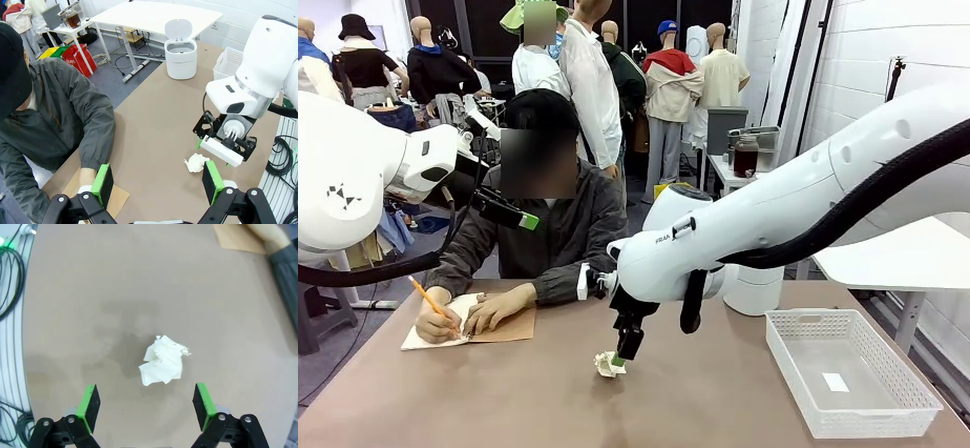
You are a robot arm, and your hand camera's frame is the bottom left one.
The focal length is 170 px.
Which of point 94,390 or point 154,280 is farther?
point 154,280

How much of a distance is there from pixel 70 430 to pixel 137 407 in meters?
0.171

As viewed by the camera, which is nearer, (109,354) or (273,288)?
(109,354)

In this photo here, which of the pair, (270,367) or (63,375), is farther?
(270,367)

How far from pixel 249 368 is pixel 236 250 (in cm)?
21.7

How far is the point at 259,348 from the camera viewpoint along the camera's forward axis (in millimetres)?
265

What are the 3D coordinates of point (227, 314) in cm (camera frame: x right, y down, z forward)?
(12.7, -4.3, 25.2)

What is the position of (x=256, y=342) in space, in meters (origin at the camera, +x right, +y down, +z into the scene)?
(0.195, 0.003, 0.263)

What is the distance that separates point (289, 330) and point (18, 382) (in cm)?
66.0

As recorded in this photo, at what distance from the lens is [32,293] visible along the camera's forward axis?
210mm

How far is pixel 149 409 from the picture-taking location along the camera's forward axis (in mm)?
242

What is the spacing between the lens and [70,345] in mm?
222

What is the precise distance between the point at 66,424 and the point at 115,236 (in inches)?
9.96

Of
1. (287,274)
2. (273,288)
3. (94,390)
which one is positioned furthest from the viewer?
(273,288)

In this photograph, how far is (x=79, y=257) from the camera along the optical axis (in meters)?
0.217

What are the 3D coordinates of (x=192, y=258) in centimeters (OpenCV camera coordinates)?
(6.8, -13.0, 24.0)

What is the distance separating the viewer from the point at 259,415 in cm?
27.4

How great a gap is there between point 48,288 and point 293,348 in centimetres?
49.1

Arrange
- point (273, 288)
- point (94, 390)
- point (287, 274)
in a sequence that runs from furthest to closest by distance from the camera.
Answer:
point (273, 288) > point (287, 274) > point (94, 390)

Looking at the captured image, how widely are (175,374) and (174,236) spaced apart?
0.701 feet

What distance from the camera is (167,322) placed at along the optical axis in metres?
0.239

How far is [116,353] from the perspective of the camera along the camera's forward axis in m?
0.232

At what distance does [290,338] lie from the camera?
0.278 metres
